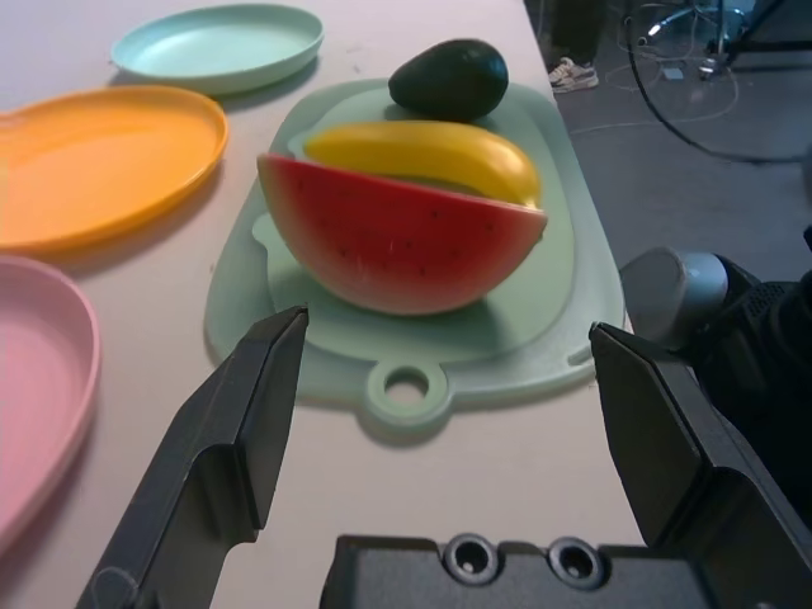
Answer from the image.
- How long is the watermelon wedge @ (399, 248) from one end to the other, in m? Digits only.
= 0.108
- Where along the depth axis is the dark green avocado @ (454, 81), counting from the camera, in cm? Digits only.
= 35.0
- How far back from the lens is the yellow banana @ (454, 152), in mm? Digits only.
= 316
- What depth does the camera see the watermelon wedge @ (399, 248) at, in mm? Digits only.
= 214
